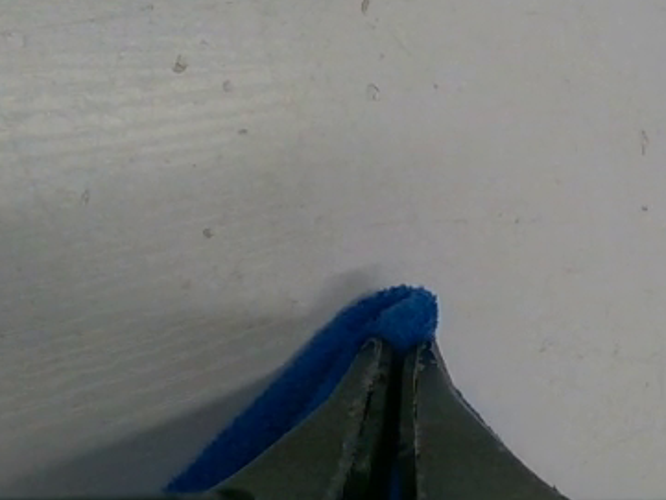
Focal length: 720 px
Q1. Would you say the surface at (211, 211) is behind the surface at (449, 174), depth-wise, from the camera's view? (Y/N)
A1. N

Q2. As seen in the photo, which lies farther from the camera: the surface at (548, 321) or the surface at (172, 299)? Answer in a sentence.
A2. The surface at (548, 321) is farther.

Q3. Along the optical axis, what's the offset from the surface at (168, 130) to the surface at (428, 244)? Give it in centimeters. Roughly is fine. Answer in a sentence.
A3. That's about 3 cm.

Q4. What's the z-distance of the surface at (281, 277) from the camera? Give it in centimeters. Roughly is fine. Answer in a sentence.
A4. It's roughly 15 cm from the lens.

